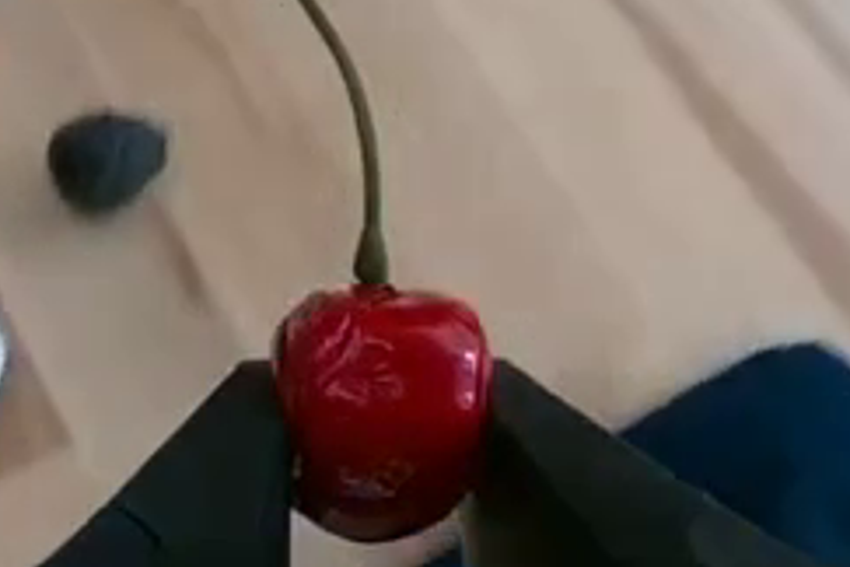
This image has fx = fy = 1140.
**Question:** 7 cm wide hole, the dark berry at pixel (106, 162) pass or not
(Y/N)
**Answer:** Y

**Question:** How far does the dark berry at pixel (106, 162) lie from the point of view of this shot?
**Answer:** approximately 25.6 cm

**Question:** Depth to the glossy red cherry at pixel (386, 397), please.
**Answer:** approximately 9.5 cm

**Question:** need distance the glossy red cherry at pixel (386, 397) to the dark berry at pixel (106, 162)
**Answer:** approximately 17.0 cm

